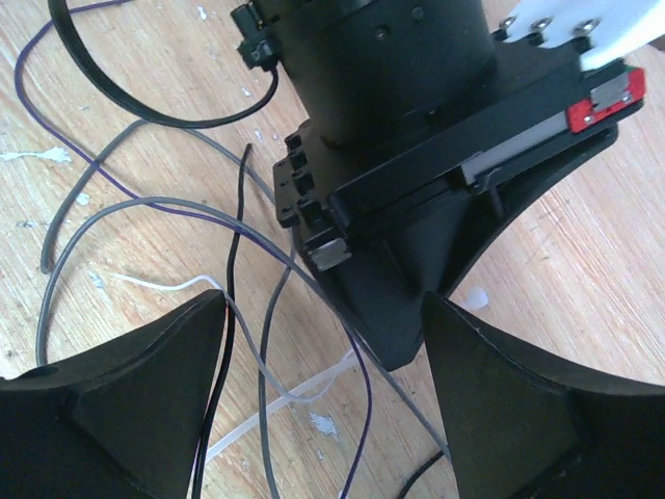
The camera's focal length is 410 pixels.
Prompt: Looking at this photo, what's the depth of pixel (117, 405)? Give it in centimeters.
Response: 7.6 cm or so.

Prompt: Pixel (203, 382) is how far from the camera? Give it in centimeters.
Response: About 12.4 cm.

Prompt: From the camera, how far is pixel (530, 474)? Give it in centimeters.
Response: It's about 6.9 cm away.

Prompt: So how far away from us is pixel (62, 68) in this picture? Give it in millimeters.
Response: I'd say 200 mm.

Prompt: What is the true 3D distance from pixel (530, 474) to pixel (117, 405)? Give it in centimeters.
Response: Estimated: 7.5 cm.

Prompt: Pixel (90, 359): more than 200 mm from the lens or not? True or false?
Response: False

